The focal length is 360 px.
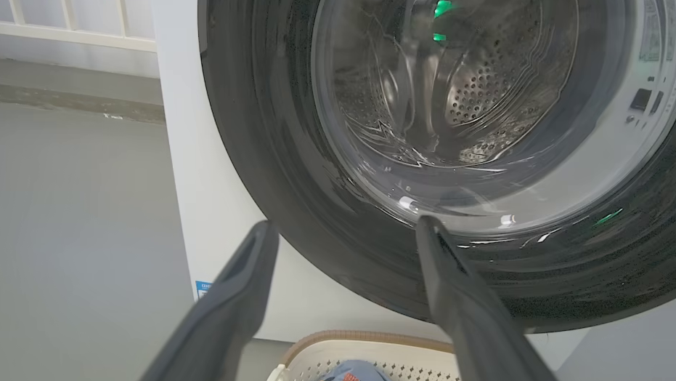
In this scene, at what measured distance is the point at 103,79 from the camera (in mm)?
1145

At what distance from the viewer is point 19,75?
43.49 inches

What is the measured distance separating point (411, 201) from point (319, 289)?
0.568ft

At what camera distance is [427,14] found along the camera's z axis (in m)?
0.319

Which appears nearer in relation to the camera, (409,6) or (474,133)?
(409,6)

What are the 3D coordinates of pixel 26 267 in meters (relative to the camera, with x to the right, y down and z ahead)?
(-0.525, 0.129, 0.627)

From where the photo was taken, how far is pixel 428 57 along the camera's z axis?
34.5cm

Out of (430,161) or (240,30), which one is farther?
(430,161)

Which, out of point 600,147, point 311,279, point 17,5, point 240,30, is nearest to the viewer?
point 240,30

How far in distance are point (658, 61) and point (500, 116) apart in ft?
0.484

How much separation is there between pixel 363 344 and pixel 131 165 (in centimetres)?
75.0

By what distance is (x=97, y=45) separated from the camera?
1120mm

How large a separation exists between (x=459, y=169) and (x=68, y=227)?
0.732 m

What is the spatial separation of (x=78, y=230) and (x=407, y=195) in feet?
2.153

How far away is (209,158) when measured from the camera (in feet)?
1.239

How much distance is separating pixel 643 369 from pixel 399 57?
0.670 meters

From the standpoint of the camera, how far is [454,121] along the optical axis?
1.260ft

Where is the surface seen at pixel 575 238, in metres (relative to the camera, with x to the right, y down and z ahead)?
(0.235, 0.048, 0.349)

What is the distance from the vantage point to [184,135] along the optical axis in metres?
0.366

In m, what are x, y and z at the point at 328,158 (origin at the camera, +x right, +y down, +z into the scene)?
(-0.010, -0.031, 0.364)

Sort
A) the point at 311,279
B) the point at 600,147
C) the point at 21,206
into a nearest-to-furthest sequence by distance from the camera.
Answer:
the point at 600,147, the point at 311,279, the point at 21,206

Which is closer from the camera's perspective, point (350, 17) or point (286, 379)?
point (350, 17)

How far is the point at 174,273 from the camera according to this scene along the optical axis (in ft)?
2.119
